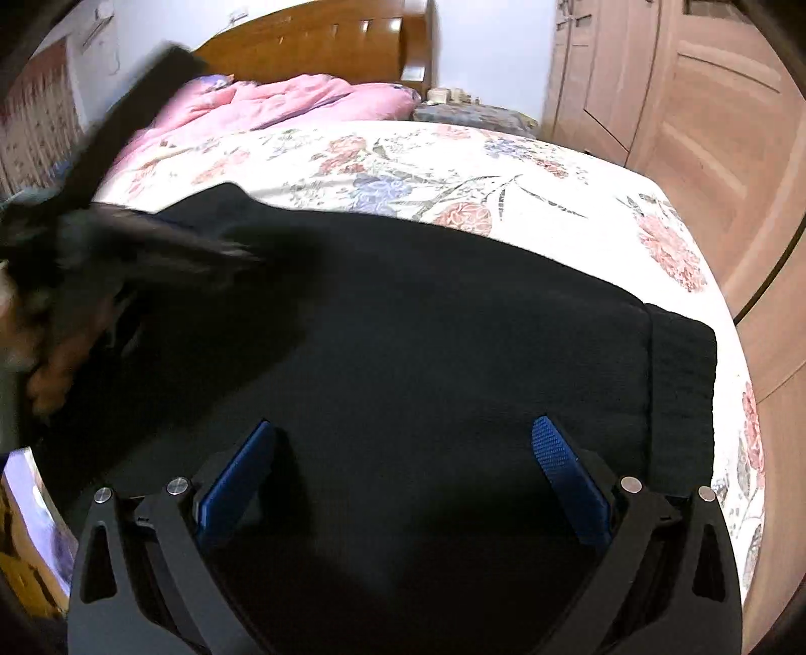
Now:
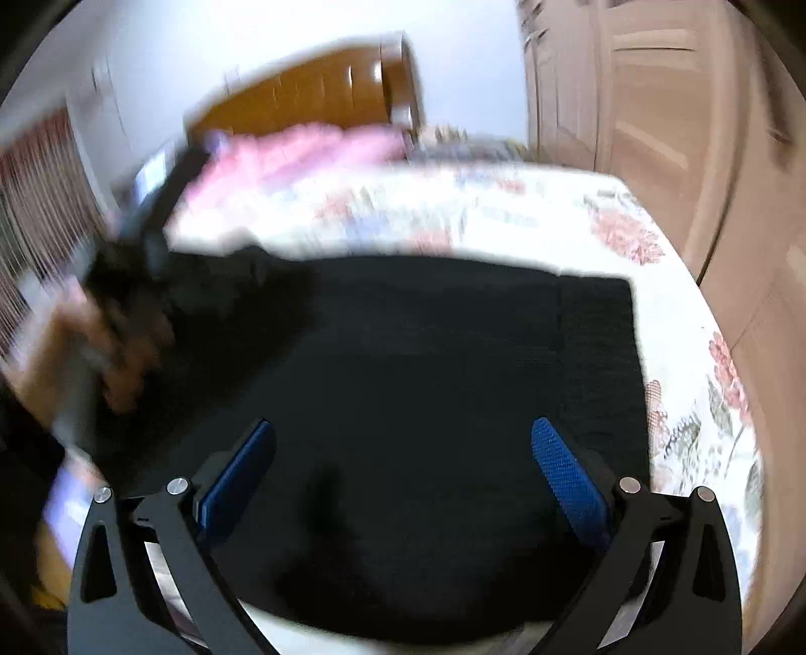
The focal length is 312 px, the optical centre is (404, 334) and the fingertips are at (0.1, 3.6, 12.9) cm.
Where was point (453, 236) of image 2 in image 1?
[492, 215]
